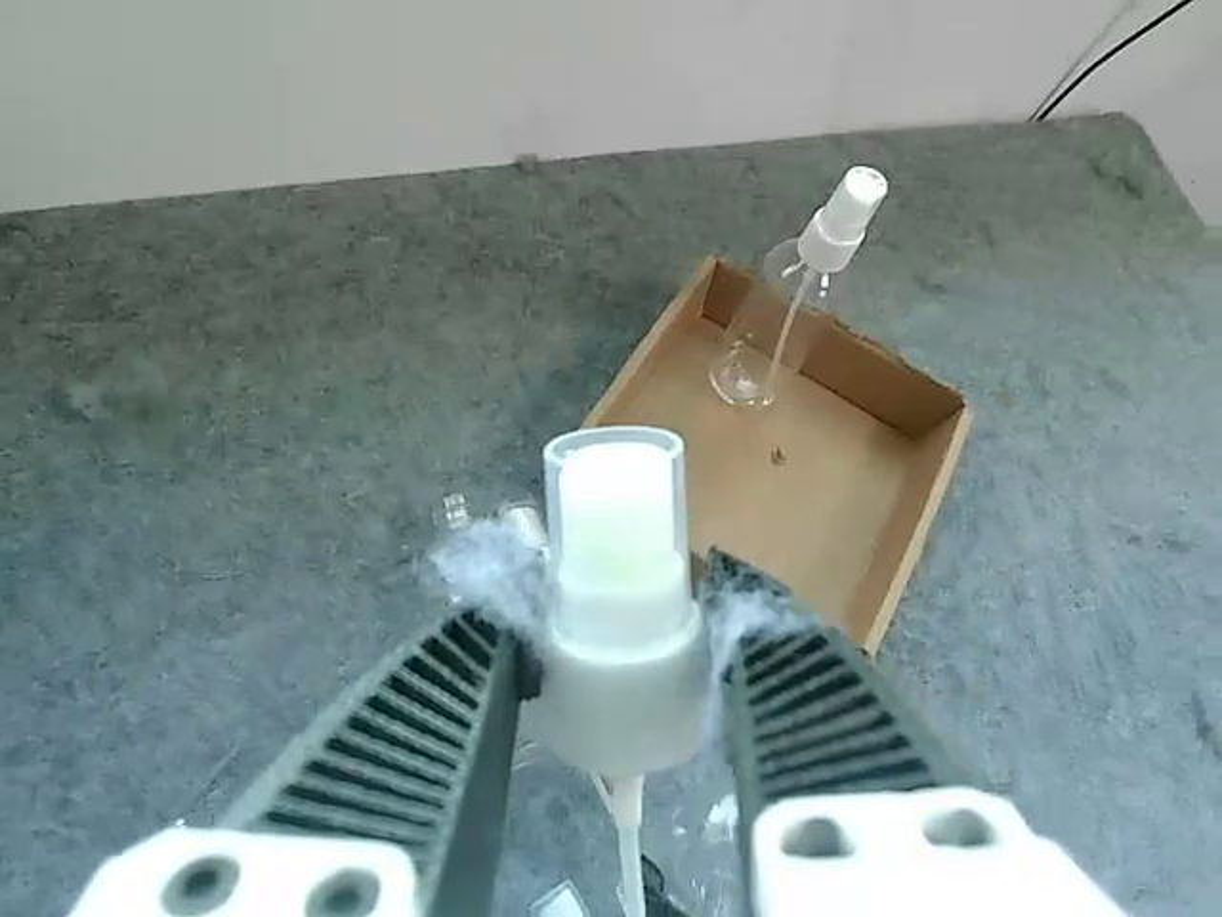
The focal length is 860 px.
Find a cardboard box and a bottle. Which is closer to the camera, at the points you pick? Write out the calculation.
Cardboard box: pixel (816, 486), depth ≈ 43.3 cm
Bottle: pixel (799, 268), depth ≈ 39.3 cm
Comparison: 39.3 < 43.3
Closer to the camera: bottle
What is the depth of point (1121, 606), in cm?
43.1
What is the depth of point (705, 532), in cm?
40.9
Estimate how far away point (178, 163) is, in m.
0.419
